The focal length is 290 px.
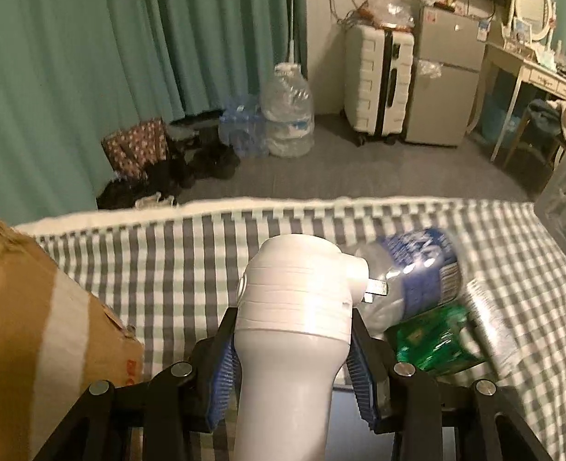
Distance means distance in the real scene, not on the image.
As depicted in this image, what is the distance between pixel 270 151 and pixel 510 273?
1.243 metres

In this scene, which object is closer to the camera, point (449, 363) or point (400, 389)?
point (400, 389)

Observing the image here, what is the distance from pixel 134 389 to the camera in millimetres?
69

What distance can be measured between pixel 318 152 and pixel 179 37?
3.604ft

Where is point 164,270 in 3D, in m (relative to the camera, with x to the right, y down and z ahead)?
(-0.098, 0.033, 0.219)

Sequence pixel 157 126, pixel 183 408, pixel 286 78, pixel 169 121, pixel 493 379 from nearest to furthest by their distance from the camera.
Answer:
pixel 183 408, pixel 493 379, pixel 286 78, pixel 157 126, pixel 169 121

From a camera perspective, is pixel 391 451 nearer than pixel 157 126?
Yes

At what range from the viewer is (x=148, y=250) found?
0.753 feet

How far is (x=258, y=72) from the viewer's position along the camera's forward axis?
1526 millimetres

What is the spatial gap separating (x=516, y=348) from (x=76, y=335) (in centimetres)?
29.5

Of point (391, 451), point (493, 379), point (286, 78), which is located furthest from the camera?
point (286, 78)

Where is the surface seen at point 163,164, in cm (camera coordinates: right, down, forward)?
(-52.3, -29.1, 114.7)

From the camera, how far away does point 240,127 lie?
1269 mm

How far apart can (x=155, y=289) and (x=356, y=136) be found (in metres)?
1.426

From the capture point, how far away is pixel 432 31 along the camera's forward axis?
0.929 metres

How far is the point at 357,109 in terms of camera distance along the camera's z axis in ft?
4.218

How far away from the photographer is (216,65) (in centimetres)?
149.5

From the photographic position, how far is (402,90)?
3.832 feet

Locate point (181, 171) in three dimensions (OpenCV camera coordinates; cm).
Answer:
(-44.7, -26.3, 118.7)

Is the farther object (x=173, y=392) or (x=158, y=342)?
(x=158, y=342)

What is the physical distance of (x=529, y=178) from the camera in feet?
3.953

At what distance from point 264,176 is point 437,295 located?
1155 mm

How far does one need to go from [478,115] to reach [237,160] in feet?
5.178
